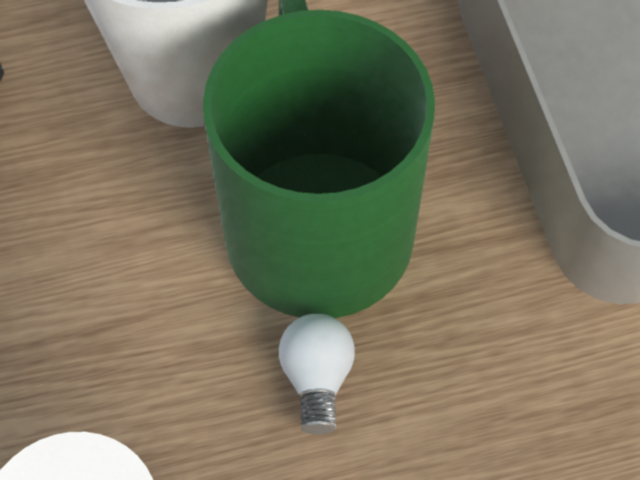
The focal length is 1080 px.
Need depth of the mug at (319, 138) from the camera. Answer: 18.5 inches
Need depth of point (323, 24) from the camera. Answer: 15.8 inches
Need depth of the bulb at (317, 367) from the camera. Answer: 16.2 inches
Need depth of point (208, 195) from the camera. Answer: 18.7 inches
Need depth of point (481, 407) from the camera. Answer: 16.9 inches
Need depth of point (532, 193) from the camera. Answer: 18.6 inches
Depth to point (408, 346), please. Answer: 17.4 inches
